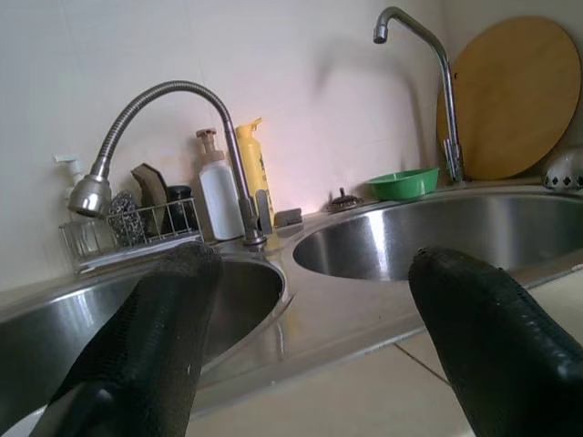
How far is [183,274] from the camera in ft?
0.254

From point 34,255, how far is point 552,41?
2.878 feet

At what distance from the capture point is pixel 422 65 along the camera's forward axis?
0.778 metres

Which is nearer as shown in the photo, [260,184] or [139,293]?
[139,293]

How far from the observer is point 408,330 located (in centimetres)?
22.2

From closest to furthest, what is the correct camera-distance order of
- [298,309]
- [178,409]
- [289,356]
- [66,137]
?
[178,409] → [289,356] → [298,309] → [66,137]

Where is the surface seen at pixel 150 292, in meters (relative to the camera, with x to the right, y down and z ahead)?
(-0.027, 0.014, 0.070)

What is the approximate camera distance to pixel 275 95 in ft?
2.214

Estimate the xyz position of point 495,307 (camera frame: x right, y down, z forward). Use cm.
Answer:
(3.7, 1.6, 6.8)

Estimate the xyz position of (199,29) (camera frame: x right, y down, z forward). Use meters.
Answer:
(-0.161, -0.321, 0.626)

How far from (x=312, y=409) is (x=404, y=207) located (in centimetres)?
52.1

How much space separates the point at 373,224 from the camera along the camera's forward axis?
0.636 metres

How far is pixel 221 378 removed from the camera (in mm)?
219

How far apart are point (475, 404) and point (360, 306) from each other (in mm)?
209

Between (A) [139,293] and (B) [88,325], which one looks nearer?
(A) [139,293]

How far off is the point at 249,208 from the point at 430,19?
1.897 feet

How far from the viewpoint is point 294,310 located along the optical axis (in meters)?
0.300

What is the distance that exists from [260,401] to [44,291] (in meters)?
0.467

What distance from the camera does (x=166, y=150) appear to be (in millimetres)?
622

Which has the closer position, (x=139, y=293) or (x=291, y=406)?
(x=139, y=293)

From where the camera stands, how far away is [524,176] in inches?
25.00

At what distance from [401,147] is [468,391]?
74.6 cm

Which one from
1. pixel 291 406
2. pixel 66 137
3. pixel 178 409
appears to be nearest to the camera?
pixel 178 409
